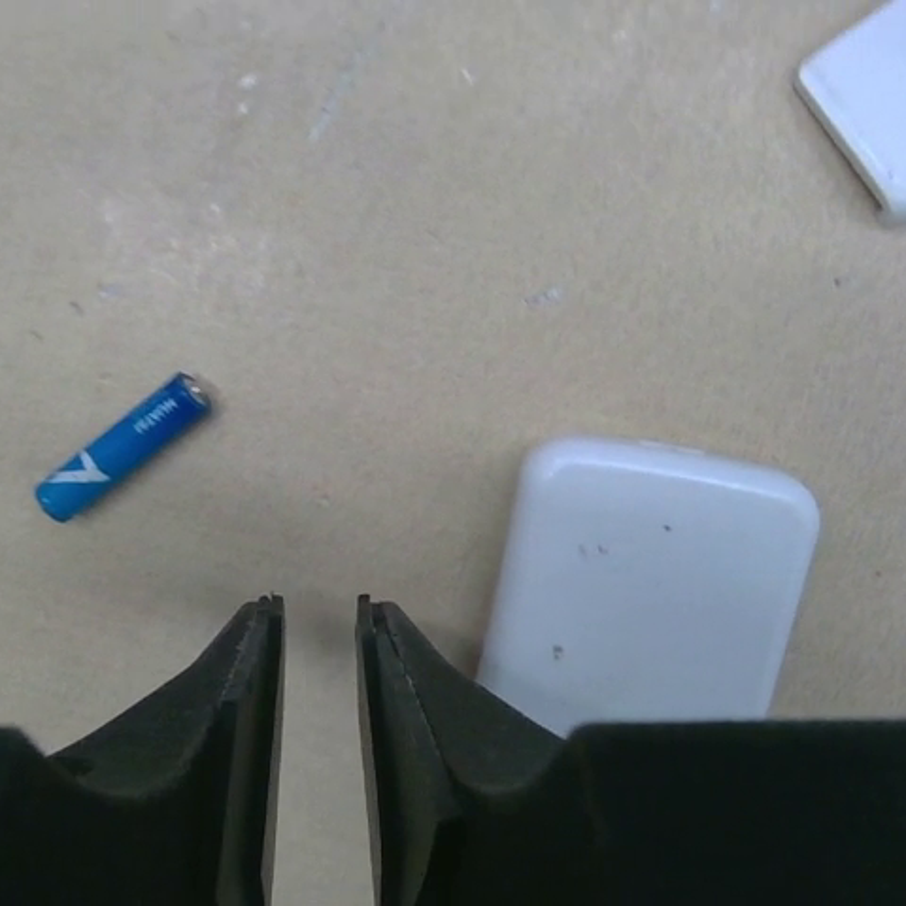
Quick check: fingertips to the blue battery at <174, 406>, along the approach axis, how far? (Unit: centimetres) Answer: Roughly 4 cm
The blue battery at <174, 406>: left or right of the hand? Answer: Left
